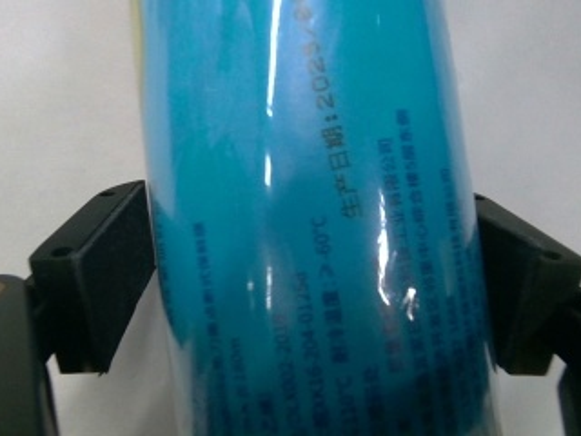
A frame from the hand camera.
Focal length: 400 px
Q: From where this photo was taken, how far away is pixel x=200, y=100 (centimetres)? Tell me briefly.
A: The depth of pixel x=200, y=100 is 6.4cm.
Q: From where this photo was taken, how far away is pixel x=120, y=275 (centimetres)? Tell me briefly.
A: The depth of pixel x=120, y=275 is 7.9cm.
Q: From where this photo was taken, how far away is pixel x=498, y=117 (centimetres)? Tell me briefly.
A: The depth of pixel x=498, y=117 is 11.2cm.
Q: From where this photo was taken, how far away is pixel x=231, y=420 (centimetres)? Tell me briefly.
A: The depth of pixel x=231, y=420 is 6.3cm.
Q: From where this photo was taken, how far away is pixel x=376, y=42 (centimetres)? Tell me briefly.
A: The depth of pixel x=376, y=42 is 6.3cm.
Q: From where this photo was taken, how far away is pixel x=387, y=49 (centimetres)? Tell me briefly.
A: The depth of pixel x=387, y=49 is 6.4cm.
